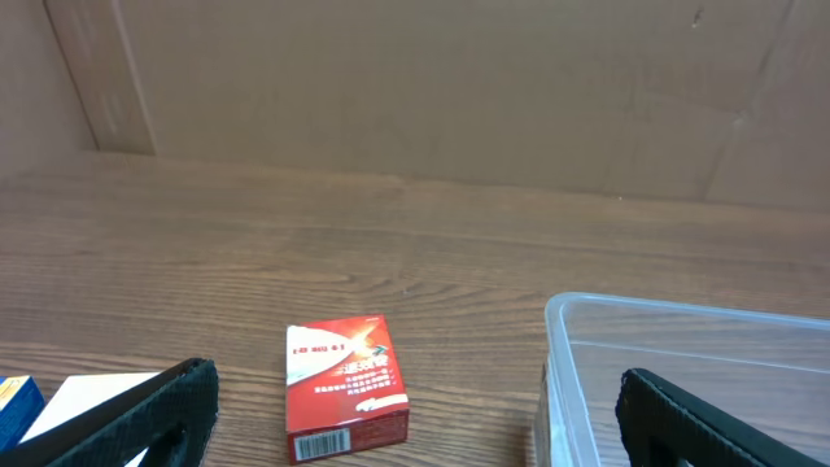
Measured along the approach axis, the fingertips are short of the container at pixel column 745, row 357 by 0.117 m.
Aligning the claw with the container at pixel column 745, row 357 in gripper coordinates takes 0.193 m to the right and 0.099 m down.
